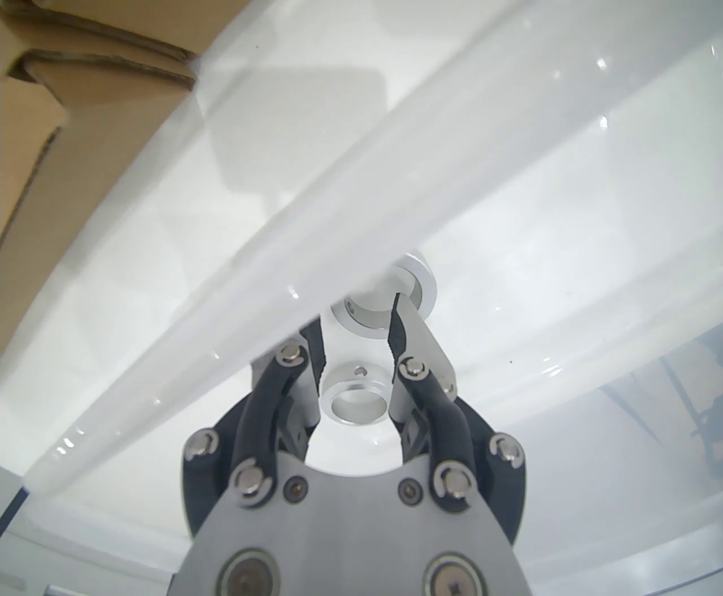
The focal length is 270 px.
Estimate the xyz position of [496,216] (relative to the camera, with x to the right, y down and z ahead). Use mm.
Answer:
(66, -39, 122)

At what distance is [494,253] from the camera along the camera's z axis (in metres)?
0.132

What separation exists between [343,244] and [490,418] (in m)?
0.177

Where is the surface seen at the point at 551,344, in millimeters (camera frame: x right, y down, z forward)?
(124, 27, 164)

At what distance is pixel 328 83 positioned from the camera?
0.309 feet

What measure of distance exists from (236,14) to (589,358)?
0.817 ft

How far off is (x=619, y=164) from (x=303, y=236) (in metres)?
0.144

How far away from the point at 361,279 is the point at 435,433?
0.266ft

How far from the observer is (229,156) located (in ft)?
0.348

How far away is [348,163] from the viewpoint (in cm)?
10.9

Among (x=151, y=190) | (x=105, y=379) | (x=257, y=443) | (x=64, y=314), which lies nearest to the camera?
(x=257, y=443)

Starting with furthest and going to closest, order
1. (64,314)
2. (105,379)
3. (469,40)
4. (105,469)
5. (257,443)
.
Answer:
1. (105,469)
2. (105,379)
3. (64,314)
4. (469,40)
5. (257,443)

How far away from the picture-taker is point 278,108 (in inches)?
3.85

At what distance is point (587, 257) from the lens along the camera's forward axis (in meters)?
0.133

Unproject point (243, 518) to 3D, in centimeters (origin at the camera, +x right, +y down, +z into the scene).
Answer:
(-2.2, 4.4, 5.2)

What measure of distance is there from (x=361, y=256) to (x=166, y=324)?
0.118 meters

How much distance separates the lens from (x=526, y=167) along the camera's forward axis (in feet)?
0.363

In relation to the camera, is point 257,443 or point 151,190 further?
point 151,190

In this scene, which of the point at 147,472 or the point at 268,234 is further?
the point at 147,472

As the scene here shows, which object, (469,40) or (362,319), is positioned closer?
(469,40)

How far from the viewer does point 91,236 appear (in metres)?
0.121

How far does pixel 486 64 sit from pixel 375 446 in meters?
0.247

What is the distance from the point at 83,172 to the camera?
77mm
